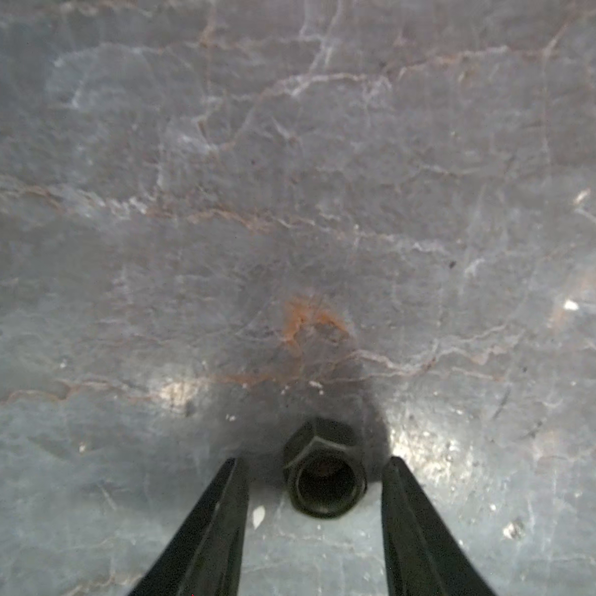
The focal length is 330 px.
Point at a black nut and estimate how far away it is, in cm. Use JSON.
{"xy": [323, 470], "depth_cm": 9.3}
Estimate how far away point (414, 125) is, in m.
0.084
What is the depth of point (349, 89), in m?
0.082
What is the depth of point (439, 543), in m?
0.065
